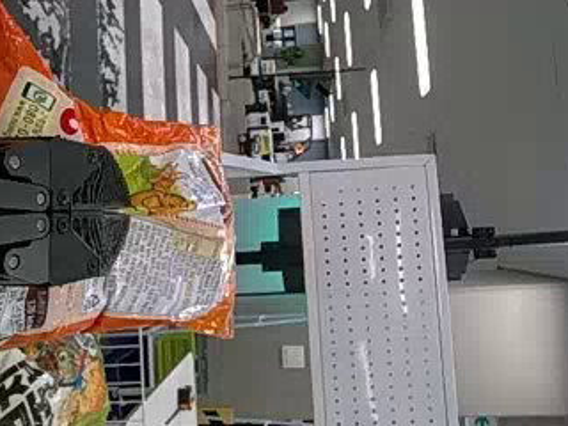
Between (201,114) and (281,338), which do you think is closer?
(281,338)

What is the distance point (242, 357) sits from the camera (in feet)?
7.121

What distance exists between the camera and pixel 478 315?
2133 mm

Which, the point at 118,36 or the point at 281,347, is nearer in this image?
the point at 281,347

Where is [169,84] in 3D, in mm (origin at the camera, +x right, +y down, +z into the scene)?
(-1193, -1338, 3913)

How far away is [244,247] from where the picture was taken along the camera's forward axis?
218.1 centimetres

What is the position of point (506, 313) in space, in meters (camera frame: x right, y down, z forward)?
(1.190, 0.539, 2.129)

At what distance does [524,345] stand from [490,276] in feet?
1.457

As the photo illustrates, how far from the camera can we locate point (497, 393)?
2.101m

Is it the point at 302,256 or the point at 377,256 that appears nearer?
the point at 377,256

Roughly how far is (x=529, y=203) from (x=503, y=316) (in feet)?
2.779

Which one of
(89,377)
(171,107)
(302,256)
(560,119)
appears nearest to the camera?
(89,377)

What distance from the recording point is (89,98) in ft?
7.570

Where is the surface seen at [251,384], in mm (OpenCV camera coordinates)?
(-188, 968, 2160)

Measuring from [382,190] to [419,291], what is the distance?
0.149 meters

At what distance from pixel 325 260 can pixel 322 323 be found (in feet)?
0.291

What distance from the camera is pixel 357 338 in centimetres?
53.8

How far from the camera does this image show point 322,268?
54.3 cm

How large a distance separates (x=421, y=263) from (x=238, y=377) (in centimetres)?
189.3

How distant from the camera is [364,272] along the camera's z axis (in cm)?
54.5

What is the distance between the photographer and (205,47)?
5.700m

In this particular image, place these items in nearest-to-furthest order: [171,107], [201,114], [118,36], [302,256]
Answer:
[302,256] → [118,36] → [171,107] → [201,114]

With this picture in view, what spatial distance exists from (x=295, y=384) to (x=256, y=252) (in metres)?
1.088
